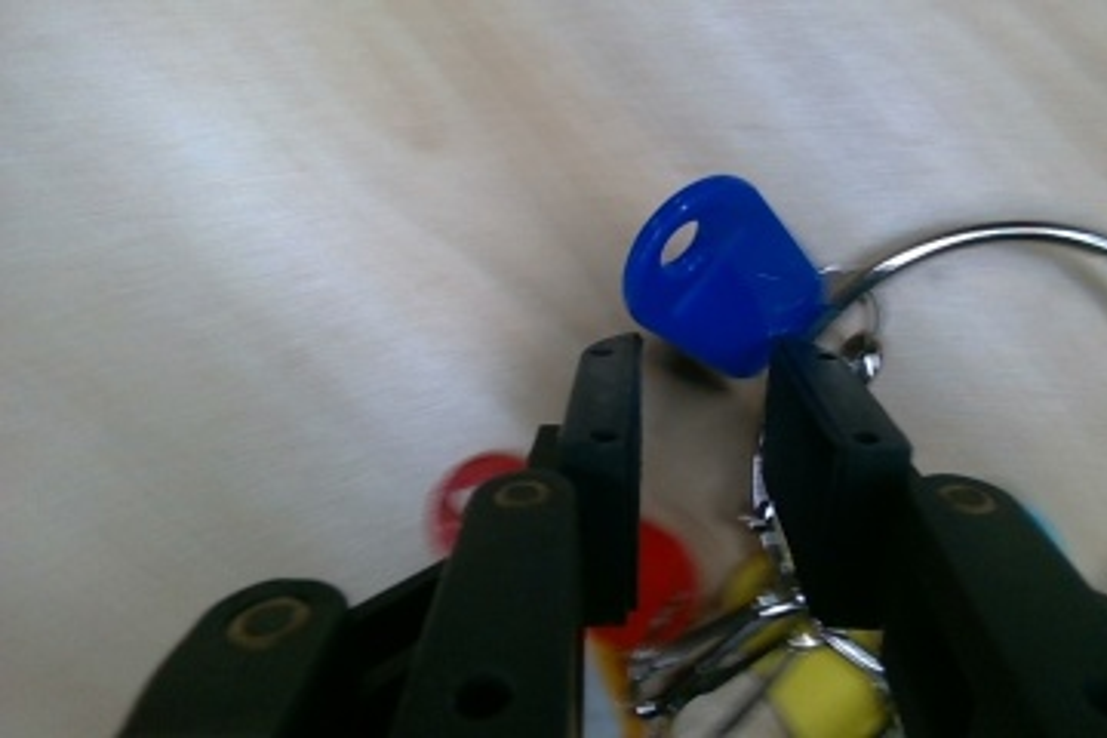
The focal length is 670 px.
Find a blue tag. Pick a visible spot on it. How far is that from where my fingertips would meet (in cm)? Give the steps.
Where the fingertips would meet: pixel (703, 420), depth ≈ 11.2 cm
Blue tag: pixel (727, 296), depth ≈ 9.1 cm
Ahead = object depth - fingertip depth = 9.1 - 11.2 = -2.1 cm
Right of the fingertips ≈ 0.2 cm
Down from the fingertips ≈ -1.8 cm
Straight-line distance = √(ahead² + right² + down²) = √((-2.1)² + 0.2² + (-1.8)²) = 2.8 cm
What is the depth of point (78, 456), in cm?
10.4
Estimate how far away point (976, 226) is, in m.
0.113
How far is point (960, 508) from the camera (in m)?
0.069
